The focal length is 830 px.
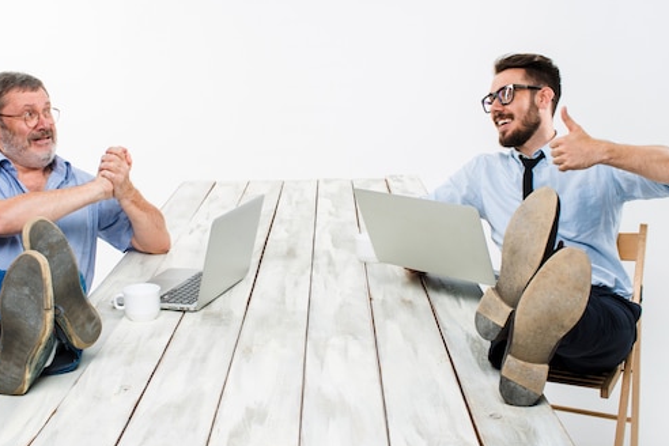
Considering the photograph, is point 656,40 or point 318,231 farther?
point 656,40

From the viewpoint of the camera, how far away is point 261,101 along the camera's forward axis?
560 centimetres

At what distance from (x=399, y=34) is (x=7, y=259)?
12.1 ft

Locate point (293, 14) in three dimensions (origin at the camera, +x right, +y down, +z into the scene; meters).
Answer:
(-0.28, -1.39, 5.49)

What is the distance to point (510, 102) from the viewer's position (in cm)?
261

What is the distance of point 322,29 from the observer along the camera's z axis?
217 inches

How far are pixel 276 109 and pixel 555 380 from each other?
12.4 feet

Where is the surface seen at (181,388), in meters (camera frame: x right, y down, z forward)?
(-0.28, 0.30, 1.49)

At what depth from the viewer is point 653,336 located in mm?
3953

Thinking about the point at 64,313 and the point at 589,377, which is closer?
the point at 64,313

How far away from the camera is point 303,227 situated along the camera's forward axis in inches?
105

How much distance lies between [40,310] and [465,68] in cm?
440

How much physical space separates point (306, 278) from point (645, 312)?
266 cm

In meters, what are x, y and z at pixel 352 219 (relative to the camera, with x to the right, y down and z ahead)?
(0.06, -0.01, 2.77)

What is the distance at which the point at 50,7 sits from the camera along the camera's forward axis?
553cm

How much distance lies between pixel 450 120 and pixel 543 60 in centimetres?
295

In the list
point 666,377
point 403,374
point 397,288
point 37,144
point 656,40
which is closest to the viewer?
point 403,374

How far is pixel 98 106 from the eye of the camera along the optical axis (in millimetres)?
5620

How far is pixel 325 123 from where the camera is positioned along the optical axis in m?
5.64

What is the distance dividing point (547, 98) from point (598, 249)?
51 cm

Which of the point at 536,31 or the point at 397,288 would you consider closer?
the point at 397,288

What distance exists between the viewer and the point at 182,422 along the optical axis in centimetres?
136

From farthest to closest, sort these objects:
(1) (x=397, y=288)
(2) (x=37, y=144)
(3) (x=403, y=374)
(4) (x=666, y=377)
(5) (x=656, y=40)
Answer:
(5) (x=656, y=40) → (4) (x=666, y=377) → (2) (x=37, y=144) → (1) (x=397, y=288) → (3) (x=403, y=374)
